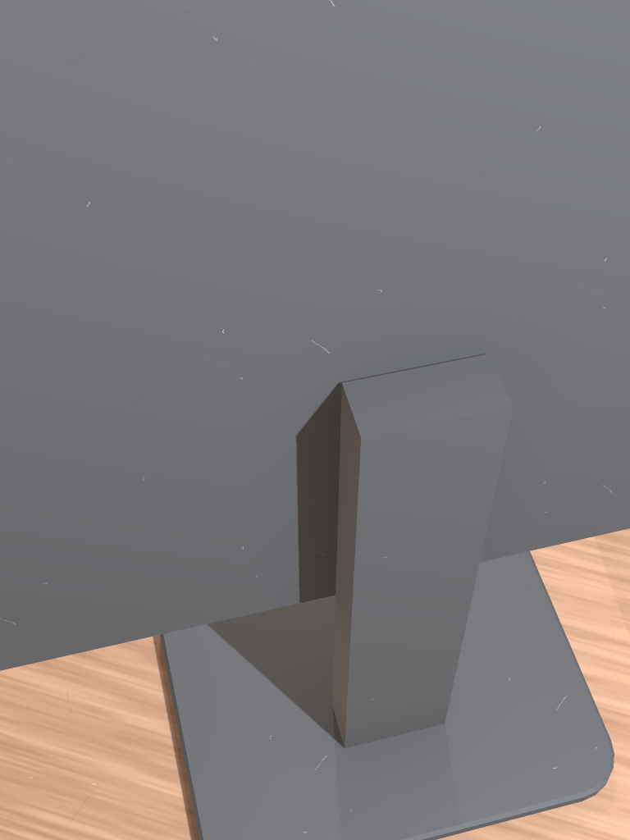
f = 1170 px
From the lens, the point at (488, 773) is about 60 cm away.
Out of the point at (2, 41) and the point at (296, 271), the one further from the camera is the point at (296, 271).
The distance between the camera and the point at (255, 191) comes out to 34 cm.
Along the camera's viewing axis, the point at (17, 637) is 49 cm out.
The point at (512, 701) appears at a camera distance of 63 cm.
In this image, the depth of the point at (322, 157) is roughly 33 cm.
